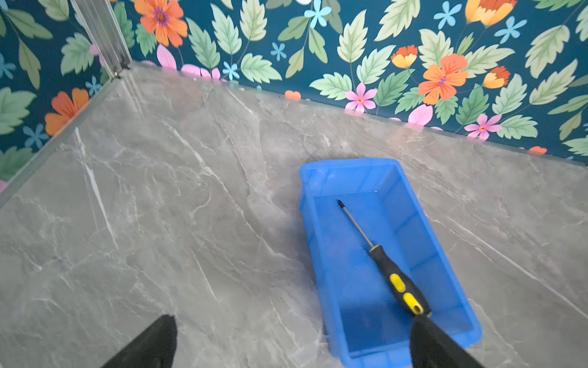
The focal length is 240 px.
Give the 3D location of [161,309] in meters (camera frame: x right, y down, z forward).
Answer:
(-0.135, 0.120, 0.242)

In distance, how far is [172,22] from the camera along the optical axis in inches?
16.97

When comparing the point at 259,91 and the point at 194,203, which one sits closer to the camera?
the point at 194,203

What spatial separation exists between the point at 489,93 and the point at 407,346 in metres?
0.448

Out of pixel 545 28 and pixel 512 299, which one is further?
pixel 545 28

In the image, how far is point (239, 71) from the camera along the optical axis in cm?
47.2

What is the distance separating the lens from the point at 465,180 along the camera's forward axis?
413 mm

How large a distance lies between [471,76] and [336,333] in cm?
45.8

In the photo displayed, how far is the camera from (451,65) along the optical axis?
412 millimetres

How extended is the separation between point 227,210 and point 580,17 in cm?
55.8

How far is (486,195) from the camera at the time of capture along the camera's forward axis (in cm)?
39.7

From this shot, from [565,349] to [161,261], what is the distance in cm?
47.5

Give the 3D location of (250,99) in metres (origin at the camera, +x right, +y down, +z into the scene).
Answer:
(-0.082, -0.146, 0.450)

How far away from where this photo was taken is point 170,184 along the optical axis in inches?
12.74

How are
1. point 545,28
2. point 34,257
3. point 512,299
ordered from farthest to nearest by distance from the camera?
point 545,28 → point 512,299 → point 34,257

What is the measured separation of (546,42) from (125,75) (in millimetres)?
701

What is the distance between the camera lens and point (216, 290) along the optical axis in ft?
0.849

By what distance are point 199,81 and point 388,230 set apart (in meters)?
0.414

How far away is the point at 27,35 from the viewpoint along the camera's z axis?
0.342m

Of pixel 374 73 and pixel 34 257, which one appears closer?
pixel 34 257

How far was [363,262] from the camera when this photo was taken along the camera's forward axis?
0.294 metres

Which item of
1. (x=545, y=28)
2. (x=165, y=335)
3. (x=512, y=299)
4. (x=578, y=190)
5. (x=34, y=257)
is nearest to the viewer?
(x=165, y=335)

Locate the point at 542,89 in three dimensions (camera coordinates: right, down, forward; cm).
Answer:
(43.1, -15.2, 41.3)
